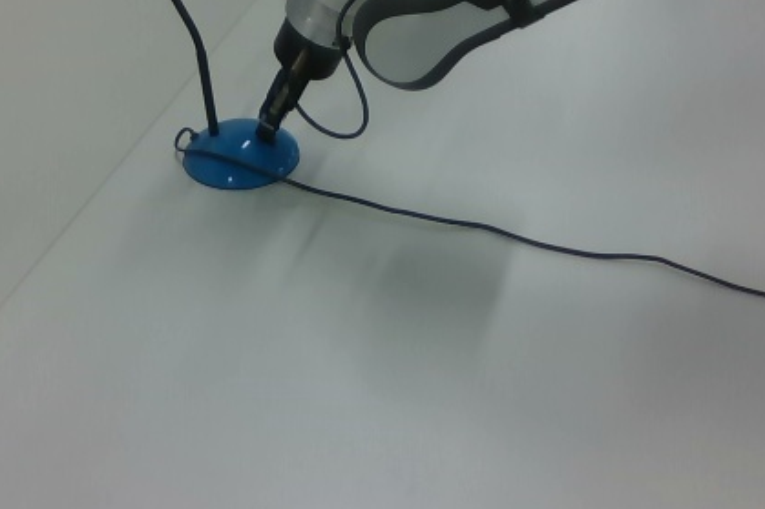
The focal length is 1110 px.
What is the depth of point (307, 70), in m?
1.183
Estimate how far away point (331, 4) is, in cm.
111.0
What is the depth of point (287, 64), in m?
1.187
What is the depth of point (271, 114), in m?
1.207
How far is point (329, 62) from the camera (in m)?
1.181
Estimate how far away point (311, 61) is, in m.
1.173
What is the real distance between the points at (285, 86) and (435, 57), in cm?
23.9
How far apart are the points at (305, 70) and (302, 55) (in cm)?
1.9
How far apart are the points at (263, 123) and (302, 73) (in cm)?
11.1
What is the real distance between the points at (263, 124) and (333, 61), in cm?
13.9
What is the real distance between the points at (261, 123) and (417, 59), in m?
0.318
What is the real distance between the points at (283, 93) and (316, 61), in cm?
5.7
